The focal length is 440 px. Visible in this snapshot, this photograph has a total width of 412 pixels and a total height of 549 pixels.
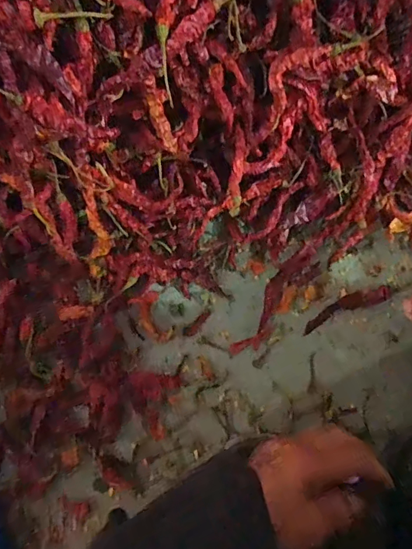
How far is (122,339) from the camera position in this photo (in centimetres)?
41.7

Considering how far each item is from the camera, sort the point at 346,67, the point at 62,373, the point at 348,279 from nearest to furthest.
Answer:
the point at 346,67 < the point at 62,373 < the point at 348,279

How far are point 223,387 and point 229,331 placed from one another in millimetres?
53

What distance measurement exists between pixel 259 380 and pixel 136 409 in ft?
0.38

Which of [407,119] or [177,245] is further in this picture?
[177,245]

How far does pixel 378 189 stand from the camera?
434 millimetres

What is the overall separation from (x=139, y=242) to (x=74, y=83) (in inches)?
6.14

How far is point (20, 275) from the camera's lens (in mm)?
415

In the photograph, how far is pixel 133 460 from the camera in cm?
39.2

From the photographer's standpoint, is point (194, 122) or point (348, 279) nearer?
point (194, 122)

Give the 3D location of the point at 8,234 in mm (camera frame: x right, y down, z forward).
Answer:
(-187, -38, 412)

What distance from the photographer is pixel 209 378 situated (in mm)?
417

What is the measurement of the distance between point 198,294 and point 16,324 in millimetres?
173

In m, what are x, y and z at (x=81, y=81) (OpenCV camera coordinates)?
(-0.090, -0.140, 0.313)

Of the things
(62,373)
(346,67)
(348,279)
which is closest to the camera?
(346,67)

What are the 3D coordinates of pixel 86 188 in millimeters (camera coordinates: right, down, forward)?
(-102, -74, 371)

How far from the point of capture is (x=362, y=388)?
0.41 meters

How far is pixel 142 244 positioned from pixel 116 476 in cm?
21.0

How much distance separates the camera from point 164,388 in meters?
0.41

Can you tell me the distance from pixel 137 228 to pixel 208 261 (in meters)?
0.08

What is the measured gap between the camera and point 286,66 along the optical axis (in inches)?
12.89

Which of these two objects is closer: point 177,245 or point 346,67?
point 346,67

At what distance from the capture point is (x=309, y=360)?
42.1cm
